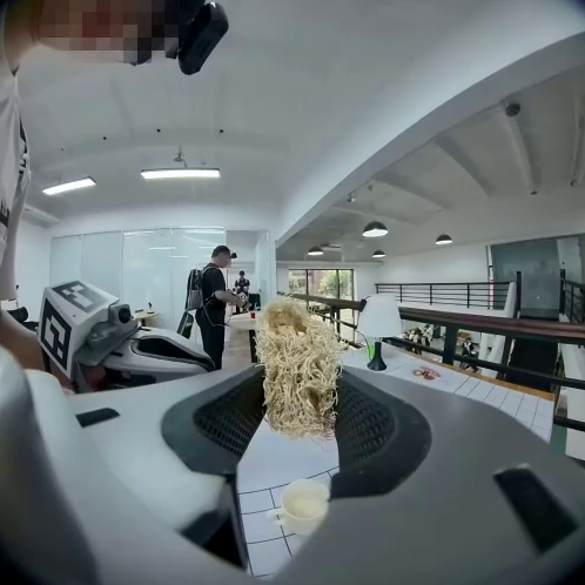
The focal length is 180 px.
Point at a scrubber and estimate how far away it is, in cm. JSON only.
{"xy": [296, 367], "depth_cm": 8.9}
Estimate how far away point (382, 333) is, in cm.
71.0
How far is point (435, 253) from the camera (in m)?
4.91
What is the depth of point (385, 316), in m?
0.73
